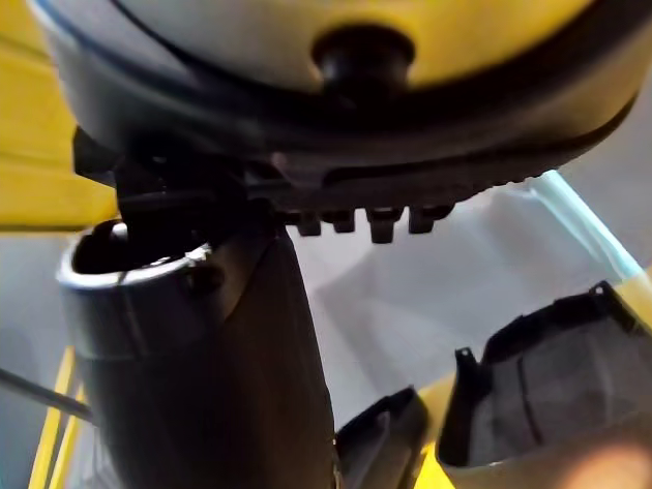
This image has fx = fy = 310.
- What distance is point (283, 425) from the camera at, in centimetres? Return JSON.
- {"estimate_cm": 7.3}
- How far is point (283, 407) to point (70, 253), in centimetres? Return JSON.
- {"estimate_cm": 5.7}
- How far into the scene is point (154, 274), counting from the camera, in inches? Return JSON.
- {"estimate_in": 2.2}
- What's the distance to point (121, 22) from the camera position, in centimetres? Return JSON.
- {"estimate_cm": 5.1}
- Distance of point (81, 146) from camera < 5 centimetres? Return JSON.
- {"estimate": false}
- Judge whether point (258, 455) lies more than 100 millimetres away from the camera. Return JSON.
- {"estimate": false}
